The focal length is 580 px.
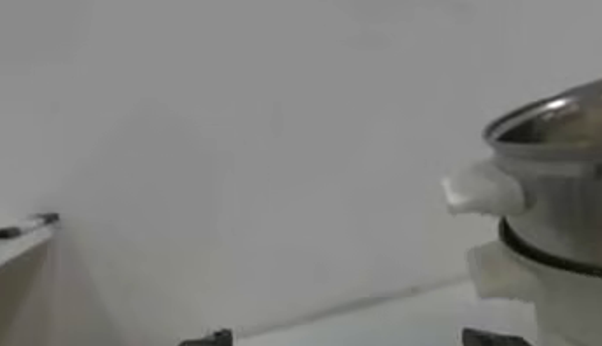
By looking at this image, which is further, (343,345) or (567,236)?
(343,345)

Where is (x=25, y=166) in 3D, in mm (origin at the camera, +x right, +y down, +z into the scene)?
(-341, -7, 721)

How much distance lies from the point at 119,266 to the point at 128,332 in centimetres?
9.3

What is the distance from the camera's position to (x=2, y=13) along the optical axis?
692 millimetres

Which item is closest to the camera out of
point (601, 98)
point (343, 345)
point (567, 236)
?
point (567, 236)

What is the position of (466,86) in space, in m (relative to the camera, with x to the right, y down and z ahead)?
(0.194, -0.101, 0.674)

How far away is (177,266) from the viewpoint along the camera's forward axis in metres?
0.734

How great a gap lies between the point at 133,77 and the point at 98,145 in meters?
0.095

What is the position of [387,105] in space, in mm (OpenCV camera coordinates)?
(103, -79, 684)

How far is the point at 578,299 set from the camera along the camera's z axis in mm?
310

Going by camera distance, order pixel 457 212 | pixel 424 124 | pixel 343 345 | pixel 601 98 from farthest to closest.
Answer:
pixel 424 124 → pixel 343 345 → pixel 601 98 → pixel 457 212

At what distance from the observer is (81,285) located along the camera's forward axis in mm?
744

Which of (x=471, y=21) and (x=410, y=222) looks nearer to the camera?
(x=471, y=21)

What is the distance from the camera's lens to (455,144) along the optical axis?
0.688 m

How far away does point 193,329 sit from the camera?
749mm

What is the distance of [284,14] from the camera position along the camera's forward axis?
0.673 metres

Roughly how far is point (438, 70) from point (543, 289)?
384 mm

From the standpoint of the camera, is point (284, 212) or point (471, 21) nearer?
point (471, 21)

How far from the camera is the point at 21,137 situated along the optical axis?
0.715m

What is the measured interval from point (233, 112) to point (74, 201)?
23.2cm

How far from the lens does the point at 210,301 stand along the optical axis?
29.16 inches

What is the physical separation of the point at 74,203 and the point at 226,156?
0.203 m

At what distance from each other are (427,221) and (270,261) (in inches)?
8.03
